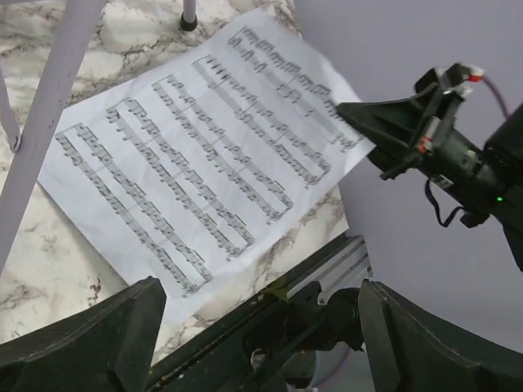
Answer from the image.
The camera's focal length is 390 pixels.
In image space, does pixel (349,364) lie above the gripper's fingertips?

no

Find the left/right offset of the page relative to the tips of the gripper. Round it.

4 inches to the left

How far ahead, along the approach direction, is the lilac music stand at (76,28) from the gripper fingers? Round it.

approx. 4 inches

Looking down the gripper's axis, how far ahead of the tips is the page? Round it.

approx. 9 inches

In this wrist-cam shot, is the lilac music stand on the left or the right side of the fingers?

left

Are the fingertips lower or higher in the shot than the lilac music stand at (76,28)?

lower

